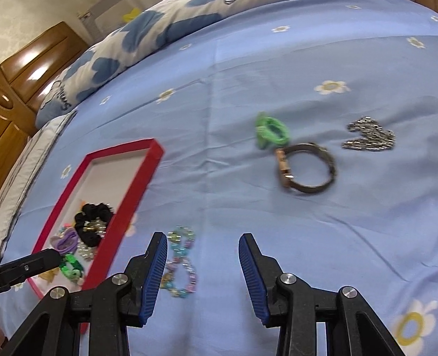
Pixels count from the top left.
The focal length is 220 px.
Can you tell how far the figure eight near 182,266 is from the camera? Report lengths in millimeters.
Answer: The figure eight near 182,266 sits about 192mm away.
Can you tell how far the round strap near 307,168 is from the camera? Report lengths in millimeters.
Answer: The round strap near 307,168 sits about 207mm away.
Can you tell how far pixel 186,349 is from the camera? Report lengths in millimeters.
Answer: Pixel 186,349 sits about 136mm away.
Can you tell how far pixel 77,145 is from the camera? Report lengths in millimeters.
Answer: Pixel 77,145 sits about 520mm away.
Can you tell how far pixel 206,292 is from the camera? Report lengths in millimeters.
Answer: Pixel 206,292 sits about 167mm away.
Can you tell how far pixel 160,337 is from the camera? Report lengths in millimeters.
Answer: Pixel 160,337 sits about 149mm away.
